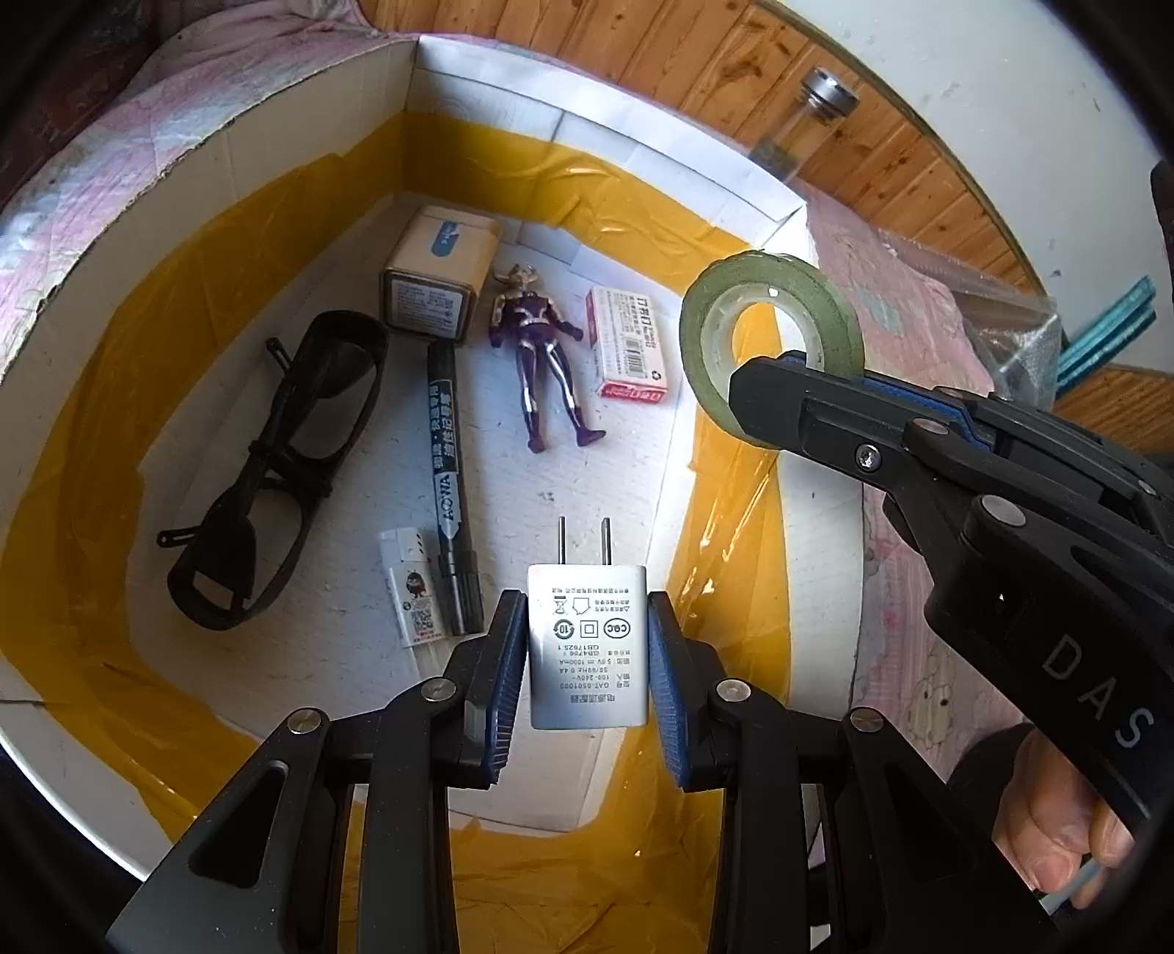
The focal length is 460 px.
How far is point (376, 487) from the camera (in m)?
0.180
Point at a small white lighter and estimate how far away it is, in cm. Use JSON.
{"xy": [401, 548], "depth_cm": 17.1}
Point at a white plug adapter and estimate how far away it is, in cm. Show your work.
Position in the image: (588, 610)
Endpoints: (529, 623), (646, 623)
Span in the image = 646 - 529 = 117 px
Actual span ≈ 2.8 cm
Distance = focal length * actual span / span in the image = 460 * 2.8 / 117 = 11.0 cm
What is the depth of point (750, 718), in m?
0.067
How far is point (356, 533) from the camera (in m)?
0.171
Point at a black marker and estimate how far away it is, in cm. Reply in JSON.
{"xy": [458, 561], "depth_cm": 17.3}
